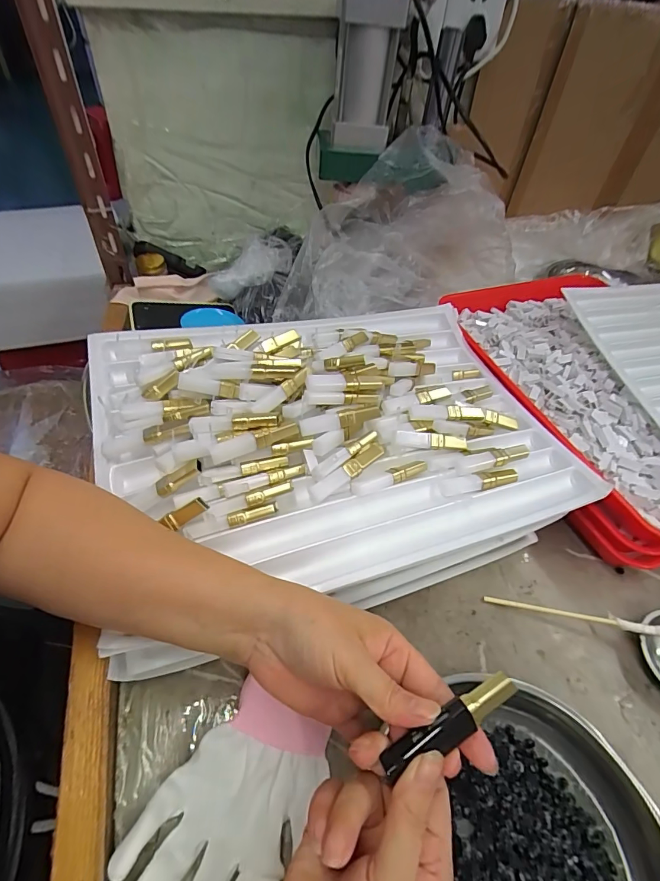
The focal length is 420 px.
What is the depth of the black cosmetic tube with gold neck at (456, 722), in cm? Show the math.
Opposite edges: (382, 776), (513, 682)
Physical span ≈ 8.6 cm
Apparent span = √((513 - 382)² + (776 - 682)²) = 161 px
Distance = focal length · physical span / apparent span = 420 · 8.6 / 161 = 22.4 cm
